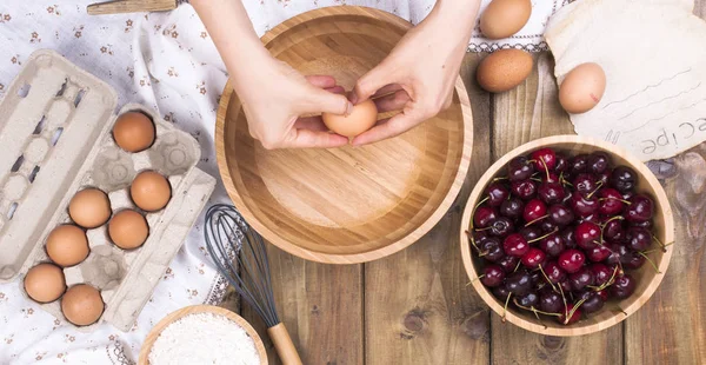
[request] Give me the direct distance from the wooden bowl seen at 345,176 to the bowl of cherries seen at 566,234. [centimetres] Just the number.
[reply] 24.6
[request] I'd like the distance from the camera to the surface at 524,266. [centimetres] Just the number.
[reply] 115.6
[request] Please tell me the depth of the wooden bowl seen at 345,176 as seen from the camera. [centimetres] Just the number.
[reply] 118.1
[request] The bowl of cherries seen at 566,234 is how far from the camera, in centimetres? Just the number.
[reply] 113.5
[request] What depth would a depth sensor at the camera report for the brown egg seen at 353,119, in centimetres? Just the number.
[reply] 105.9
